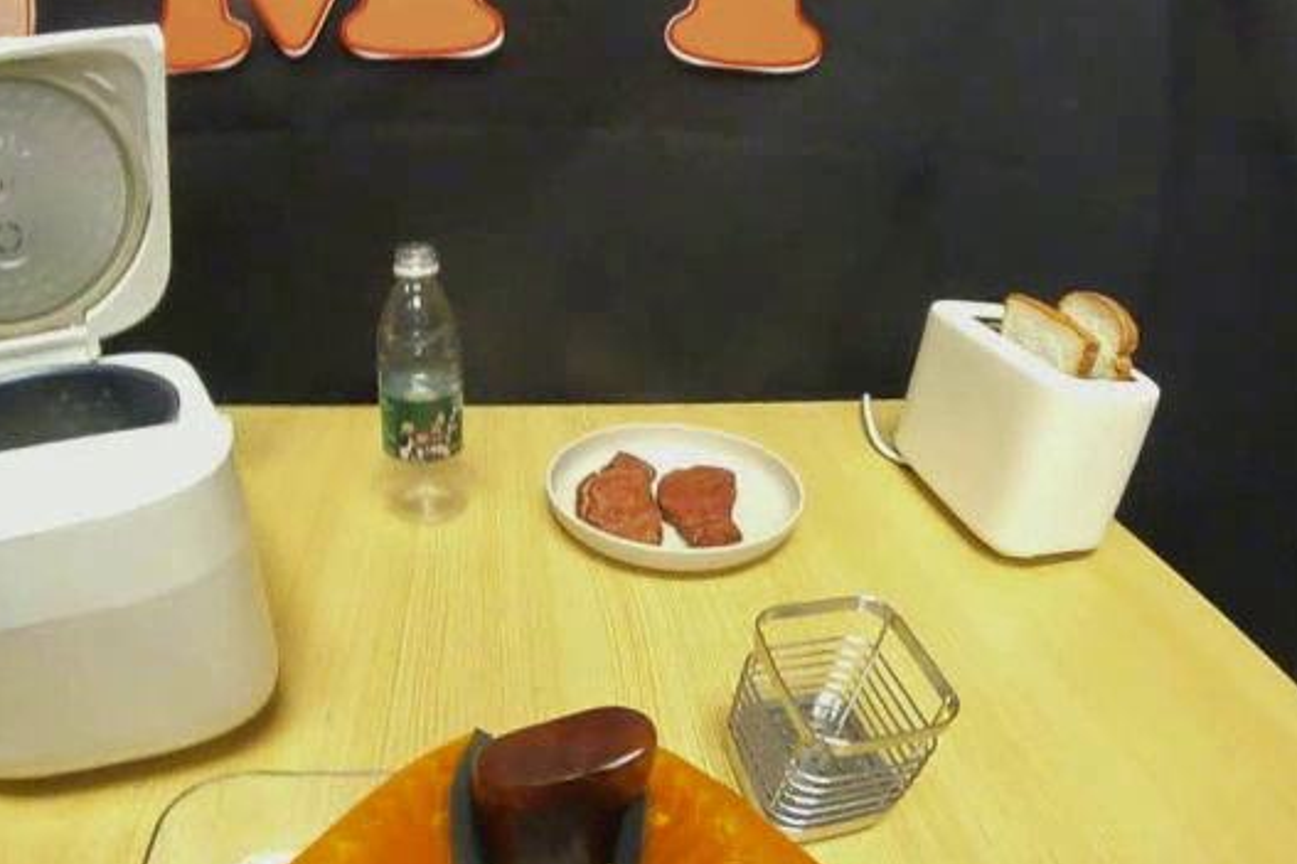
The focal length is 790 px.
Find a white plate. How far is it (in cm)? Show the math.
Pixel: (663, 441)
Opposite edges: (550, 498), (803, 498)
Size in pixels = 803 − 550 = 253 px
Actual size ≈ 19.5 cm
Distance = focal length × actual size / size in pixels = 790 × 19.5 / 253 = 60.9 cm
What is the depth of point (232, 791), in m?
0.304
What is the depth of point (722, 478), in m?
0.601
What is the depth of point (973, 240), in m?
0.754
